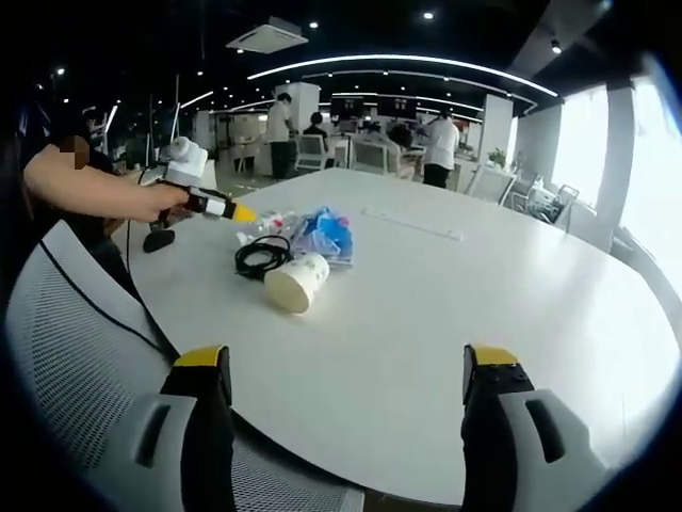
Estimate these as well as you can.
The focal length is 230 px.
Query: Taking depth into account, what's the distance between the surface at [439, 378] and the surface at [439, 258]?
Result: 0.292 m
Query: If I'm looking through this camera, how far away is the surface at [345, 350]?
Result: 0.263 m
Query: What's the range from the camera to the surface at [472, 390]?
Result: 0.070 m
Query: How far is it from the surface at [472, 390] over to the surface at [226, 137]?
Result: 6.506 m
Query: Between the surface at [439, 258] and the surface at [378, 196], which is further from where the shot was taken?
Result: the surface at [378, 196]
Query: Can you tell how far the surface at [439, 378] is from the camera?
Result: 0.224 m
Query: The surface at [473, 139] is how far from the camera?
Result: 4.395 m
